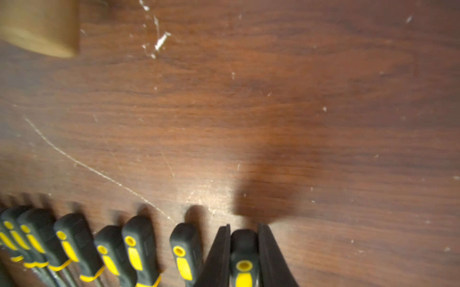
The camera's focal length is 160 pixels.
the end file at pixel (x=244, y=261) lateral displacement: Left by 0.001 m
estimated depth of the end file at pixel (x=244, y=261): 0.075 m
